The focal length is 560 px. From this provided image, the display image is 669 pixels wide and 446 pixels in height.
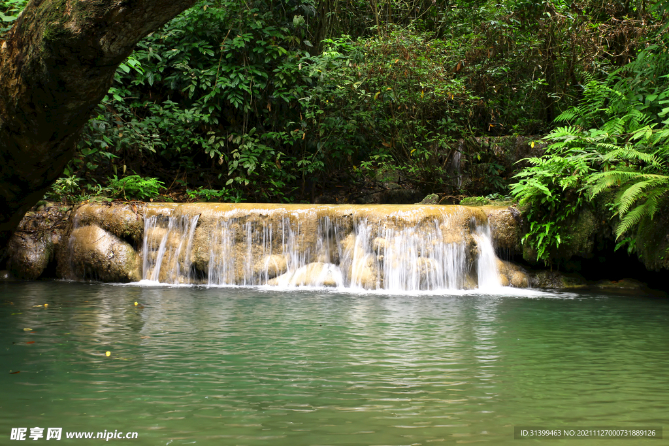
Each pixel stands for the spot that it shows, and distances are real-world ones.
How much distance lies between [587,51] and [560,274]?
5866 mm

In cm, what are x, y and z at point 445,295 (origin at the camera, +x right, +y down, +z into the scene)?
(154, 101, 784)

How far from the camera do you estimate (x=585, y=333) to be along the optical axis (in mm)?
4957

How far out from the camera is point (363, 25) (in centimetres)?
1401

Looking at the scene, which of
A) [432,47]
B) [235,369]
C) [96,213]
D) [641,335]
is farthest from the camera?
[432,47]

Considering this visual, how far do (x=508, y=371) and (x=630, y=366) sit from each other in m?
0.90

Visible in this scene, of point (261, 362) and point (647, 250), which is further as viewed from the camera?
point (647, 250)

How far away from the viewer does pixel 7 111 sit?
4.87m

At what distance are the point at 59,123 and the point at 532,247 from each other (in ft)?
22.9

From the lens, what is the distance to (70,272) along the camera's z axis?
31.7ft

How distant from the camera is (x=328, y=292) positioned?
26.3ft

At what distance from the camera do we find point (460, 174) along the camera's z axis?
12953 millimetres

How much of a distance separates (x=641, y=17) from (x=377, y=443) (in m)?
12.0

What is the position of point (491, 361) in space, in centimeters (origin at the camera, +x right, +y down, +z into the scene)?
(108, 95, 388)

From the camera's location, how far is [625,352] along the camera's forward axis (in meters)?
4.21

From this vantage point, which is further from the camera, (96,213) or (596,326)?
(96,213)

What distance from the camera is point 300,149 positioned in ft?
44.9

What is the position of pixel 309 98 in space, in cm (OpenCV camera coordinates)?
(-54, -267, 1209)

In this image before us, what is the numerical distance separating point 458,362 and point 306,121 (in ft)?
32.2

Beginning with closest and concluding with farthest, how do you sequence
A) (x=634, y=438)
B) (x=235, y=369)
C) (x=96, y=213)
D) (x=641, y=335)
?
(x=634, y=438) < (x=235, y=369) < (x=641, y=335) < (x=96, y=213)

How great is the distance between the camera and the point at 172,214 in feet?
31.8

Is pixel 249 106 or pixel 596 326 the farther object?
pixel 249 106

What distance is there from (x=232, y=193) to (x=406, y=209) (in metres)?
5.41
